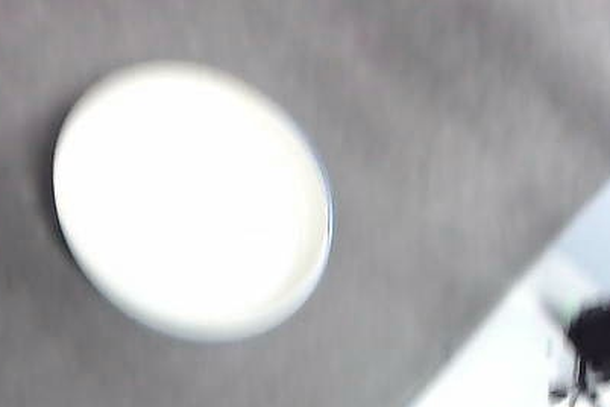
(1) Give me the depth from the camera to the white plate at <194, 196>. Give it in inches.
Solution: About 19.9 in.
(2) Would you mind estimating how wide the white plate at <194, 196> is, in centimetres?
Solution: Approximately 20.7 cm.
